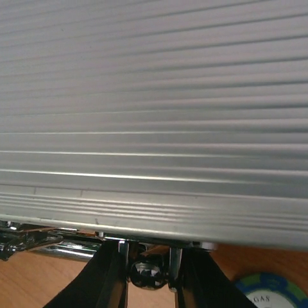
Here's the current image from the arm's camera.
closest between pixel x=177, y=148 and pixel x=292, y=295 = pixel x=177, y=148
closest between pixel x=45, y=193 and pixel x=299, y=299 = pixel x=45, y=193
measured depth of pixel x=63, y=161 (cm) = 6.9
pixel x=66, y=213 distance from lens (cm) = 6.8
